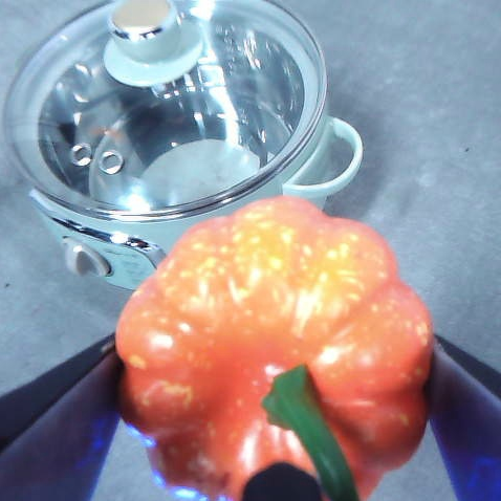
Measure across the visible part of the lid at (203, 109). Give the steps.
True size ≈ 24.1 cm
Edges: (5, 109), (322, 109)
Size in the image = 322 - 5 = 317 px
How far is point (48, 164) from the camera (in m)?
0.35
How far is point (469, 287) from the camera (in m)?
0.41
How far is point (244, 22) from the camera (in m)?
0.41
